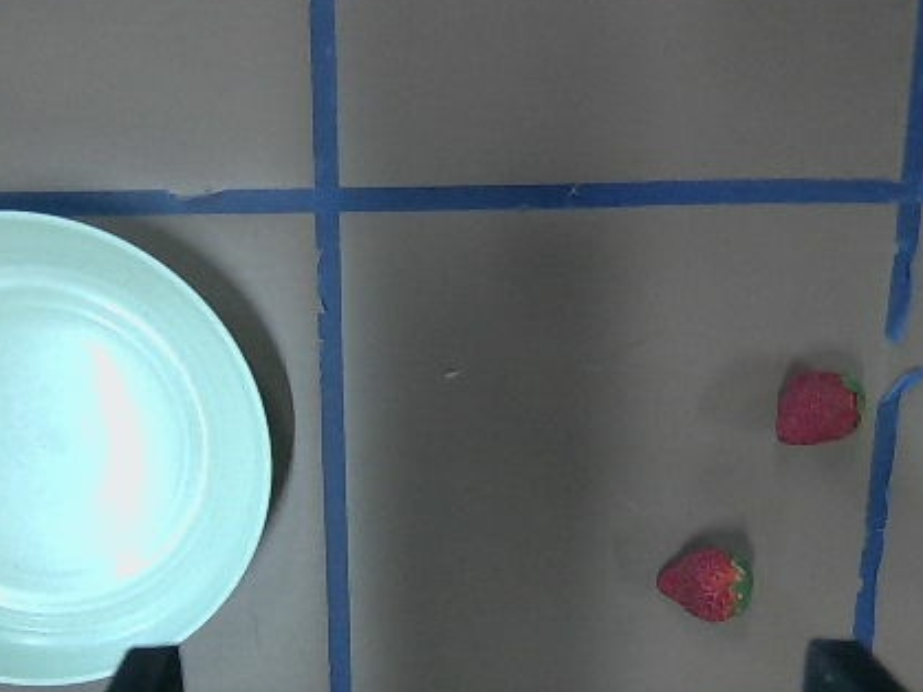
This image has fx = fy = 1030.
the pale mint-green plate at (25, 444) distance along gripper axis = 274 mm
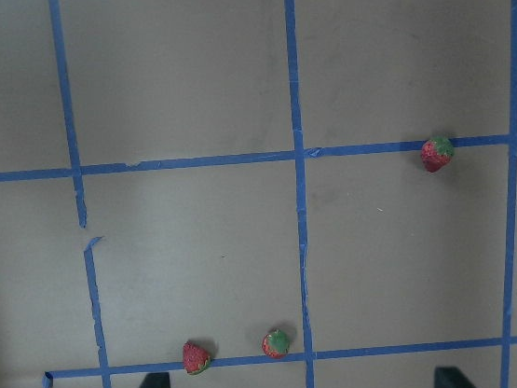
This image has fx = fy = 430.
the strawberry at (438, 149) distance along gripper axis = 299 mm
